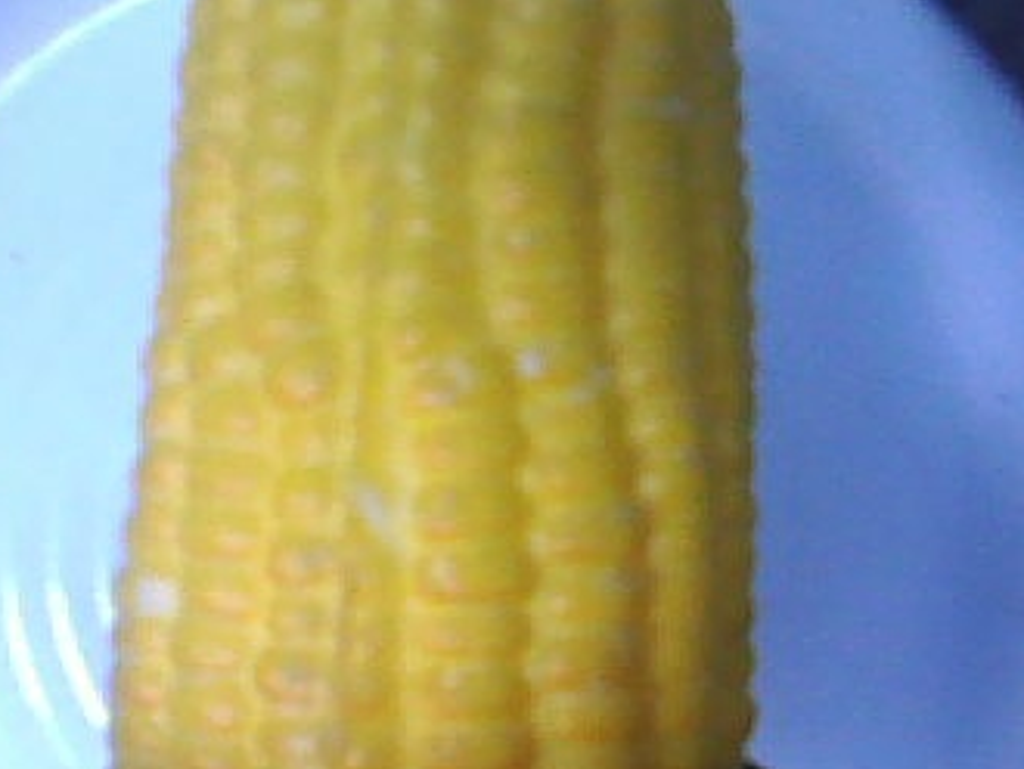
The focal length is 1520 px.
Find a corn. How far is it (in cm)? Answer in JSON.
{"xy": [429, 727], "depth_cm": 9.2}
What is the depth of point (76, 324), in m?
0.204
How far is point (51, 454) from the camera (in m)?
0.206
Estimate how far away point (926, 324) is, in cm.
17.5
